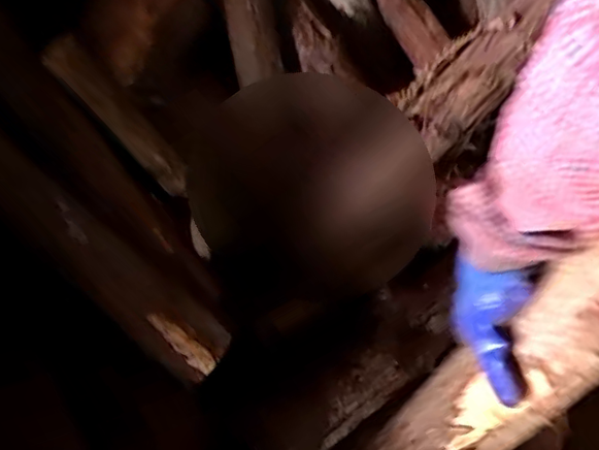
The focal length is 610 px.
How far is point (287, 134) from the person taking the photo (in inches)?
41.16

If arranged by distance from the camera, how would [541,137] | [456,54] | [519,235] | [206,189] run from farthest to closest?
[206,189] > [456,54] > [519,235] > [541,137]

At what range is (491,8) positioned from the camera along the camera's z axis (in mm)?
1018

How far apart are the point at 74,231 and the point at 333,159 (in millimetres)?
530

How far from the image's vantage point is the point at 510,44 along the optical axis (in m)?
0.85

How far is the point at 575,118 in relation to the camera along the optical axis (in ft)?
1.20

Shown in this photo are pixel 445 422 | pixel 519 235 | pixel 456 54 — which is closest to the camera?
pixel 519 235

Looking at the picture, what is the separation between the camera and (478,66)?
859 mm

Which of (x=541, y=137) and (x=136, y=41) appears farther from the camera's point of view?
(x=136, y=41)

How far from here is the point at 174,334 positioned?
0.78 m

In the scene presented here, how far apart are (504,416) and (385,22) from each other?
2.418 feet

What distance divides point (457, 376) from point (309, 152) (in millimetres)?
614

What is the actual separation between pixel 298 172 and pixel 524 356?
0.65 metres

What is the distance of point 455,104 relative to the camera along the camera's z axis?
0.86m

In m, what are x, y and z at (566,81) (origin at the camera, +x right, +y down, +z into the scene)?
(0.154, -0.083, 0.350)

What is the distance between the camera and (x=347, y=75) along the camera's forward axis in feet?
3.02

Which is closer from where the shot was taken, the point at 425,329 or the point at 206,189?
the point at 425,329

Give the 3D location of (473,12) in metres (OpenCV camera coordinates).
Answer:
(0.310, -0.377, 1.080)

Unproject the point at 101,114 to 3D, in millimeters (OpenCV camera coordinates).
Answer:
(-284, -159, 873)

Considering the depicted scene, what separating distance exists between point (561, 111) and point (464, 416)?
30.3cm

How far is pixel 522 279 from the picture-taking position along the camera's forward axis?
500 mm

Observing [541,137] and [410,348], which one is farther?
[410,348]

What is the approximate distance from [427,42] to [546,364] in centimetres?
66.4
